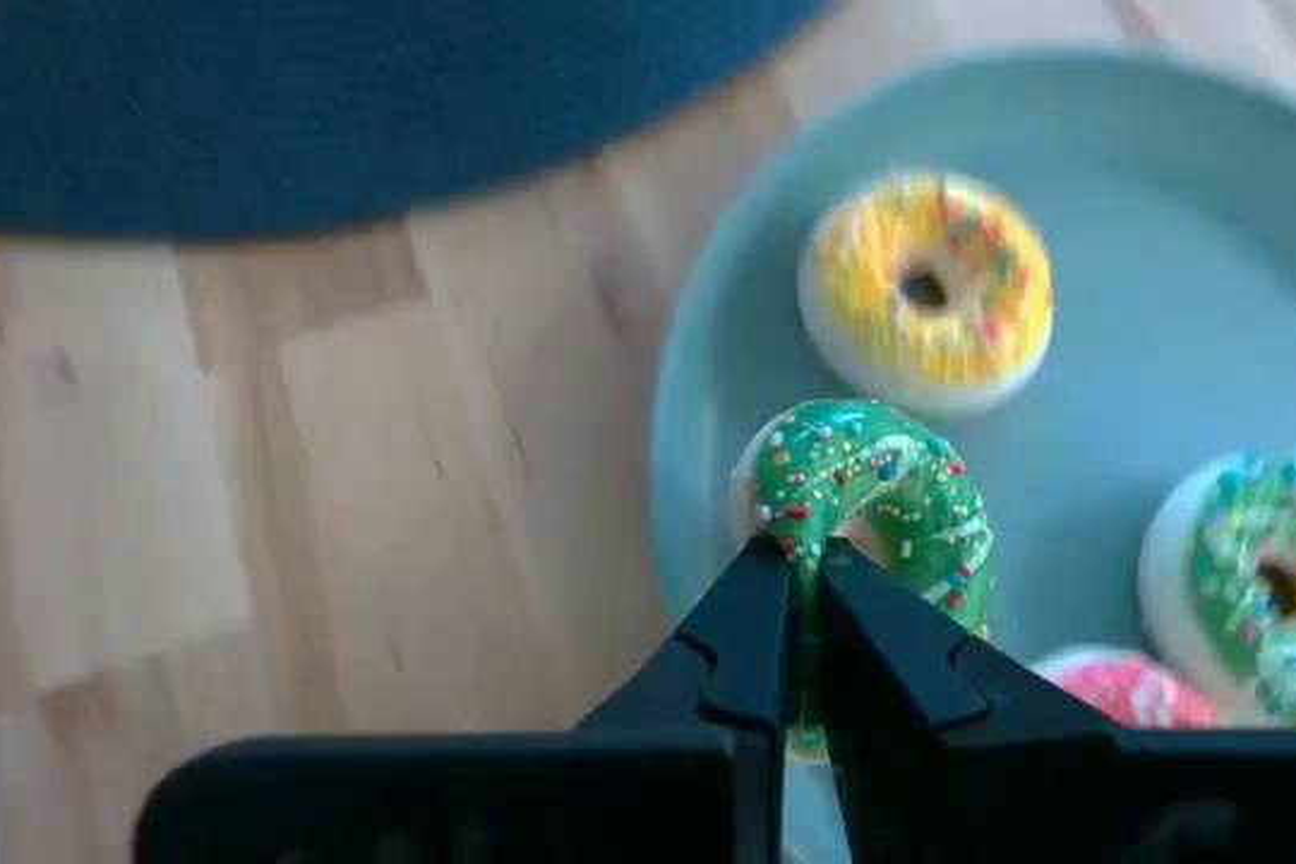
Operator: Which way should a virtual pan shift the view, left or right, so that the sage plate located at (1270, 267) drifts toward the edge?
1. left
2. right
Robot: 1
Operator: Poking the tiny green donut located at (848, 471) so it moves away from the image's vertical centre line: right or left side?
1. left
2. right
Robot: 1
Operator: In top-left-origin pixel coordinates, would checking whether the y of the yellow donut located at (922, 291) exceeds the y of the tiny green donut located at (848, 471) return true?
1. no
2. yes
Robot: 1
